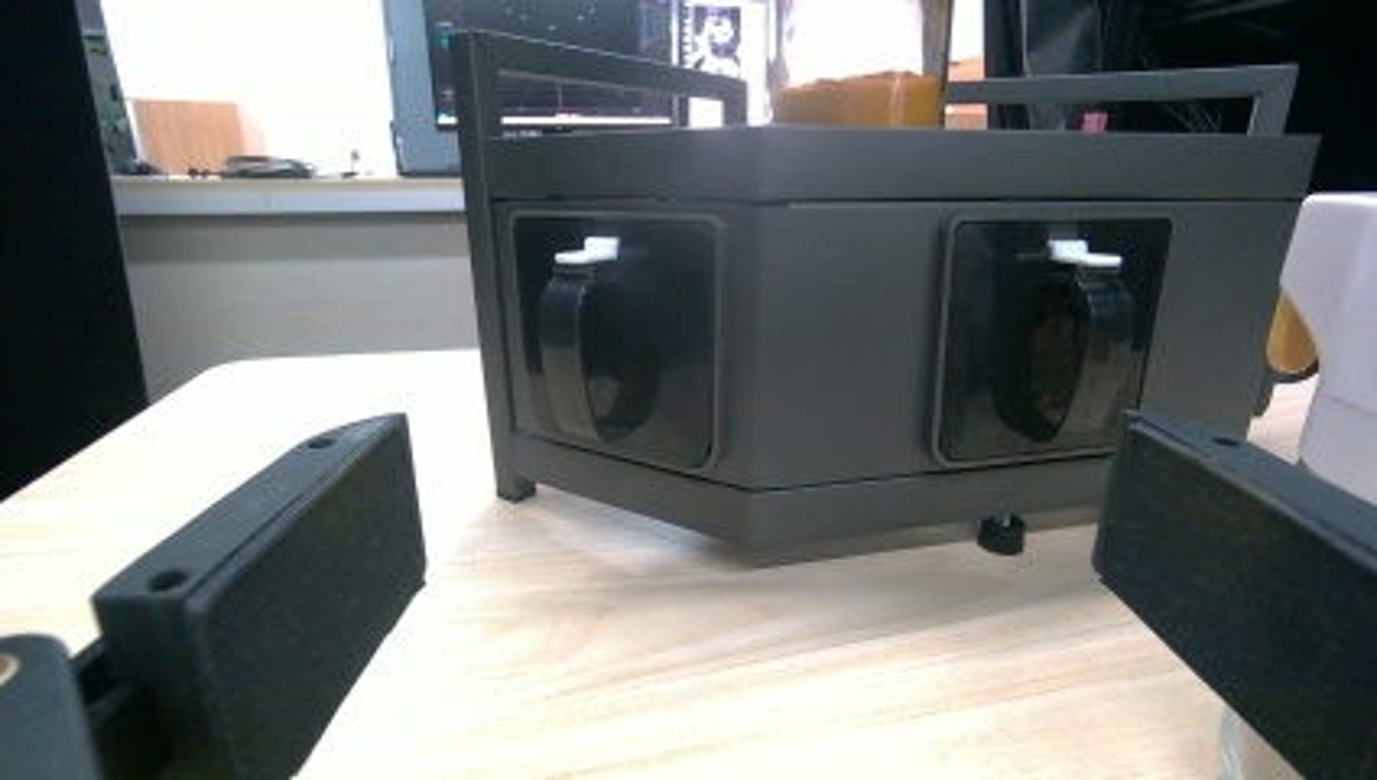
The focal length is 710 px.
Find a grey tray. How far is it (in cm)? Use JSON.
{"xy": [813, 326], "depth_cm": 18.9}
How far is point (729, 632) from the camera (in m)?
0.18
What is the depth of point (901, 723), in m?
0.15
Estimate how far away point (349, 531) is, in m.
0.08
